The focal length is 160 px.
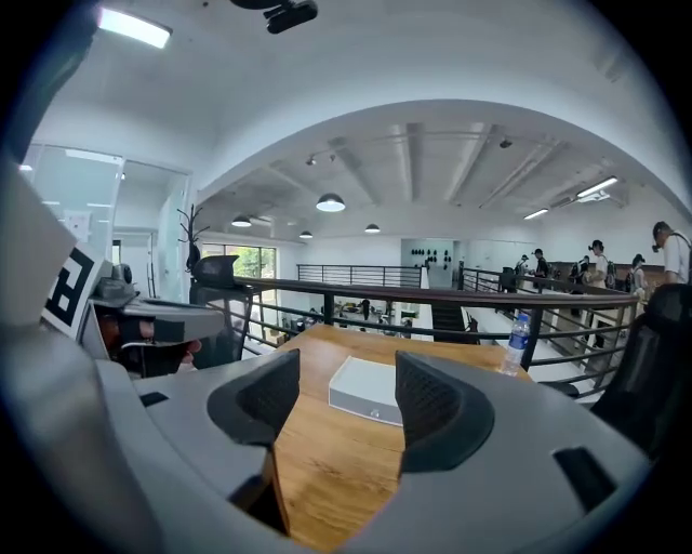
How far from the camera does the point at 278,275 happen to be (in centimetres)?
642.0

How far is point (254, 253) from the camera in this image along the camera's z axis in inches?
231.04

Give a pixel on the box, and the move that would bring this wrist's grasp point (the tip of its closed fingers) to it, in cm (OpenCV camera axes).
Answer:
(366, 392), offset (4.8, 23.6, 23.3)

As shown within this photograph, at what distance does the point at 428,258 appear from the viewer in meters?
5.621

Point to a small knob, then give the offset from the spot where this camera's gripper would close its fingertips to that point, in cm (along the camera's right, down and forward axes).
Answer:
(374, 411), offset (6.9, 28.0, 21.0)

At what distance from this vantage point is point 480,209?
4386mm

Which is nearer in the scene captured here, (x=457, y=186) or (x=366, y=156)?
(x=366, y=156)

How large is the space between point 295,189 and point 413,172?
3.420 metres

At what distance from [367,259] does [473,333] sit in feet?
18.299

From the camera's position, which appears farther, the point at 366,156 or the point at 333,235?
the point at 333,235

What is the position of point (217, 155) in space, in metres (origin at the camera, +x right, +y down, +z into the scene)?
(-1.717, -1.537, 1.502)

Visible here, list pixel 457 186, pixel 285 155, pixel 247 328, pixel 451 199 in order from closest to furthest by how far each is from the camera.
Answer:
pixel 247 328 < pixel 285 155 < pixel 457 186 < pixel 451 199

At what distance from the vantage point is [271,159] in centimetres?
128.6

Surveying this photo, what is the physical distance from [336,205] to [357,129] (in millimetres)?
1764

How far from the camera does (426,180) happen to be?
159.84 inches

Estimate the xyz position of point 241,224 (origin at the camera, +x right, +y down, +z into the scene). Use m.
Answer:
(-2.790, -1.249, 3.696)

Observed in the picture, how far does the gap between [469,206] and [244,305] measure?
6.424 metres

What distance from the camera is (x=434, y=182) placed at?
4.112 metres

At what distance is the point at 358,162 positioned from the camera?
358.1 centimetres
